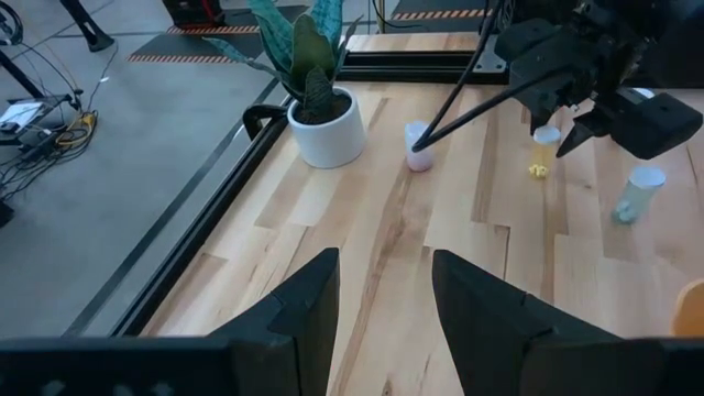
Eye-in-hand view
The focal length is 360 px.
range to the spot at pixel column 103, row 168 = 2101 millimeters
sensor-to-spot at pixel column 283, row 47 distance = 425 millimeters
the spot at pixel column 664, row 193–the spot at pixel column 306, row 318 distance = 464 millimeters
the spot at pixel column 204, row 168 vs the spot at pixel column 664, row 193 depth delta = 1544 millimeters
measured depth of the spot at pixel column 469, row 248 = 381 millimeters
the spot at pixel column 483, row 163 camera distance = 455 millimeters
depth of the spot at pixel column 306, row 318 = 65 millimeters
